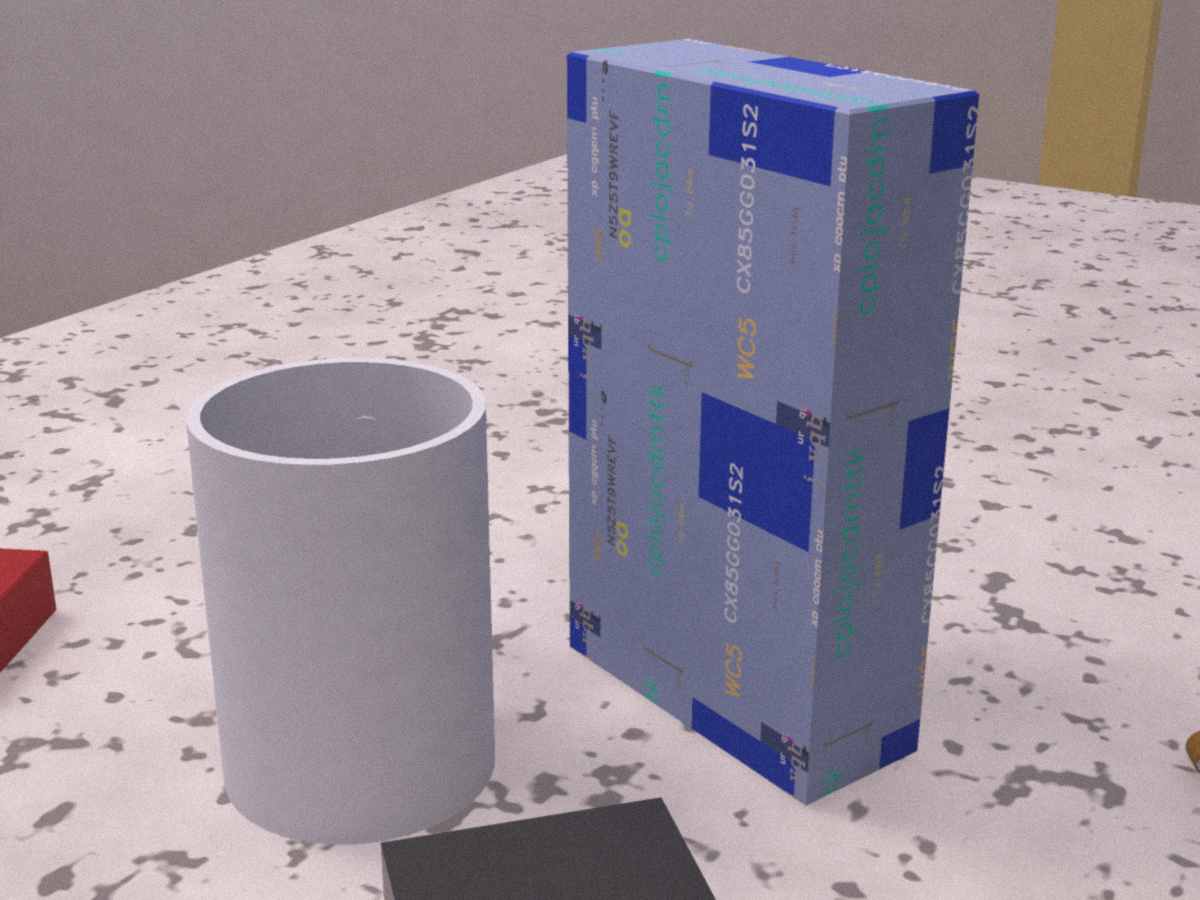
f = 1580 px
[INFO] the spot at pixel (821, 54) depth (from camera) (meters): 3.10
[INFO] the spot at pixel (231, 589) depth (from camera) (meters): 0.35
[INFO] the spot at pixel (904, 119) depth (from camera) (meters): 0.33
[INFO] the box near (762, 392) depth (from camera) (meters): 0.36
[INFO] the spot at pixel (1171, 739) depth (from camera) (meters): 0.41
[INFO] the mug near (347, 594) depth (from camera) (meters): 0.34
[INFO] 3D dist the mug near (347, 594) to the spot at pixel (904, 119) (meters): 0.15
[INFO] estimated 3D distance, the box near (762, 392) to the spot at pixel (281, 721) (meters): 0.13
